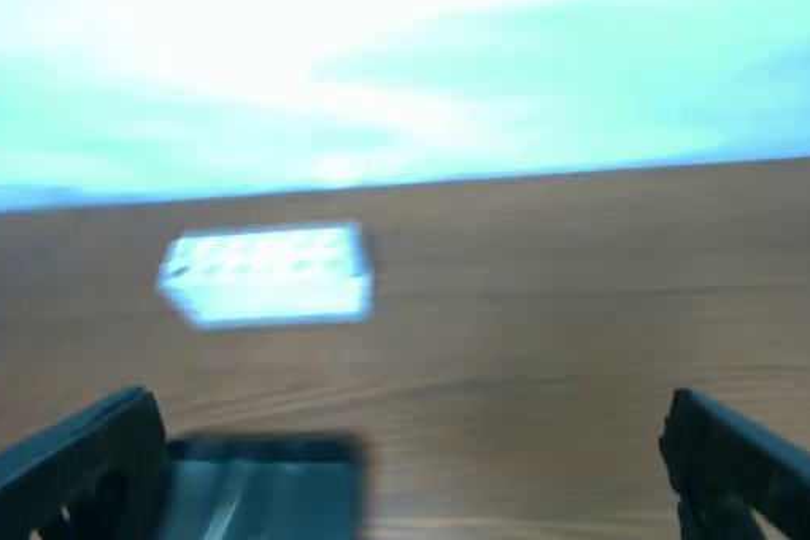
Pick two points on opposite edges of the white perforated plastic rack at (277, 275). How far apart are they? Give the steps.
Physical size ≈ 10.3 cm
Opposite edges: (261, 227), (266, 324)
Apparent size = sqrt((266 - 261)^2 + (324 - 227)^2) = 97 px
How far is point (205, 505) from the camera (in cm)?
44.4
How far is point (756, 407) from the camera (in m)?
0.457
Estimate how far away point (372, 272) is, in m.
0.582
